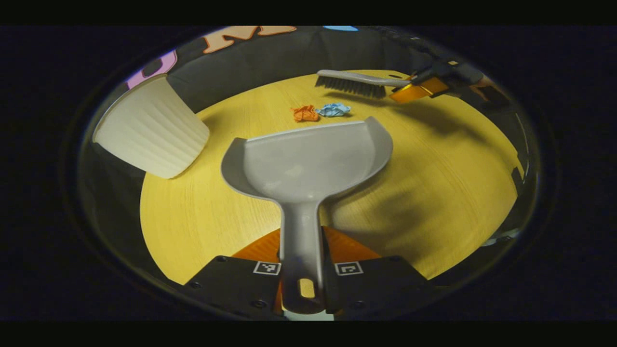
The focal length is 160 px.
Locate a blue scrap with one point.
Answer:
(333, 110)

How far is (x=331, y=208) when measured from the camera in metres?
0.17

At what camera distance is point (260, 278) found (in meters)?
0.06

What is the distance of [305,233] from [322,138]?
0.504 feet

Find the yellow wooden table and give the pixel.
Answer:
[434, 183]

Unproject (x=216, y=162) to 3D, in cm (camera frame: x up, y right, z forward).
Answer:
(3.0, -16.5, 24.4)

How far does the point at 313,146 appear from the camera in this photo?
213 mm

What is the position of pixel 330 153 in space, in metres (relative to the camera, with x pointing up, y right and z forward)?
(0.036, 0.031, 0.203)

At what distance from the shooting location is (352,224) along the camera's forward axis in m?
0.16

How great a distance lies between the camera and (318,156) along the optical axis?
203 millimetres

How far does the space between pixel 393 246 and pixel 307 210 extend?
112 mm

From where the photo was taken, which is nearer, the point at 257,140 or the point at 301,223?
the point at 301,223

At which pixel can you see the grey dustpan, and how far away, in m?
[308,159], 0.203 m

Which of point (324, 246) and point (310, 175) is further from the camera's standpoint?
point (310, 175)

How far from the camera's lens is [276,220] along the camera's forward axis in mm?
176

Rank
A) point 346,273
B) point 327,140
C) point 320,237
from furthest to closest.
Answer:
point 327,140 > point 320,237 > point 346,273

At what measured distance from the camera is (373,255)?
0.08 meters

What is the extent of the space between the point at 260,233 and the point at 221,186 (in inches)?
4.28

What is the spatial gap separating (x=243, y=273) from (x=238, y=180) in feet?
0.46

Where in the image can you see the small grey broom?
[354, 83]

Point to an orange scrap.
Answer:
[305,113]

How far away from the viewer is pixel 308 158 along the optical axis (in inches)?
8.03

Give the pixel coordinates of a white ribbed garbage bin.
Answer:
[152,130]
